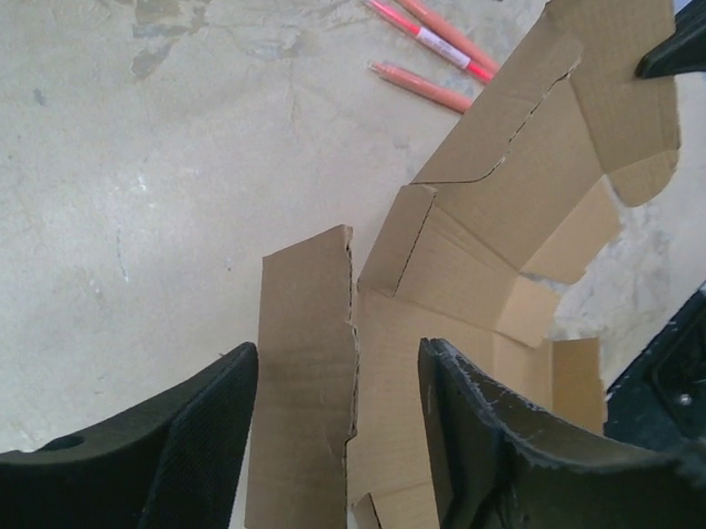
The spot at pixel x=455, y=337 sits 29.4 centimetres from the camera.
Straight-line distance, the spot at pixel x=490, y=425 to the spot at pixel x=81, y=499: 6.2 centimetres.
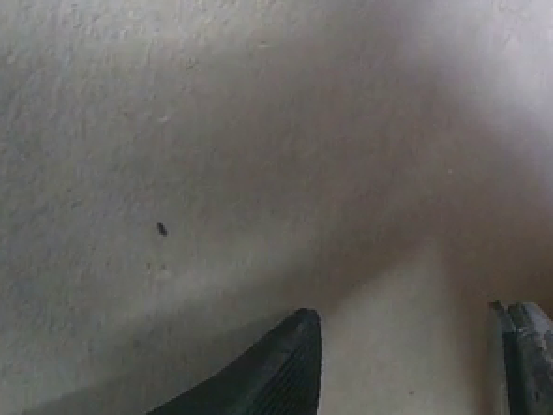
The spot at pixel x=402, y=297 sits 17.2 centimetres from the camera.
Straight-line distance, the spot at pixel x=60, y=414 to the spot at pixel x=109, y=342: 1.2 centimetres.
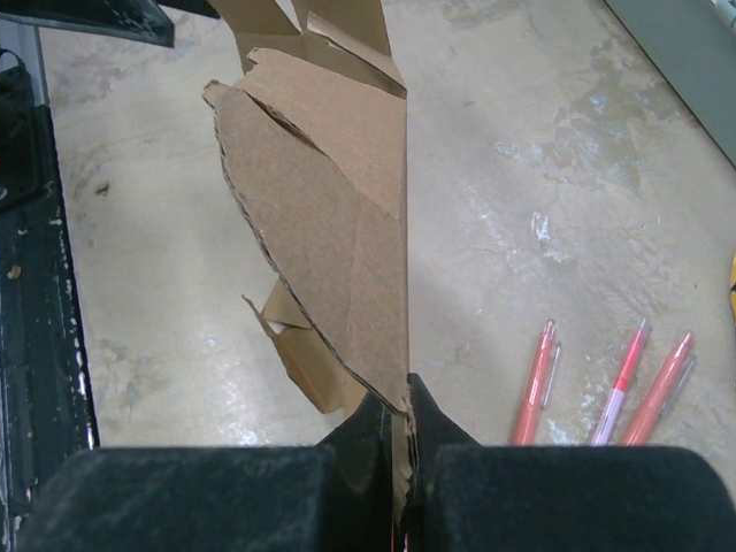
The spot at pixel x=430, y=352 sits 34.0 centimetres from the camera.
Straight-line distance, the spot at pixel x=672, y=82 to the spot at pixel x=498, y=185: 16.8 centimetres.
